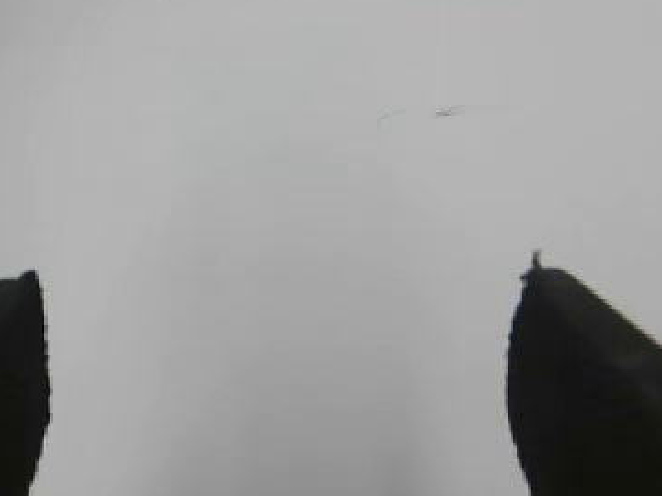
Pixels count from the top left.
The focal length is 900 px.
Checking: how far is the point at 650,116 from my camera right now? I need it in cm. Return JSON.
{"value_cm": 41}
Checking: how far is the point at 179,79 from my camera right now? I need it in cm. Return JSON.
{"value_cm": 38}
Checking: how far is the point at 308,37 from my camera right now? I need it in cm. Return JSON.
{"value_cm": 40}
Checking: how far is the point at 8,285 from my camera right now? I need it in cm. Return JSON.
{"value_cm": 11}
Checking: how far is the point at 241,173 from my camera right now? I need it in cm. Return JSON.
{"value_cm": 37}
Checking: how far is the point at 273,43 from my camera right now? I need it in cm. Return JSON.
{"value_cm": 40}
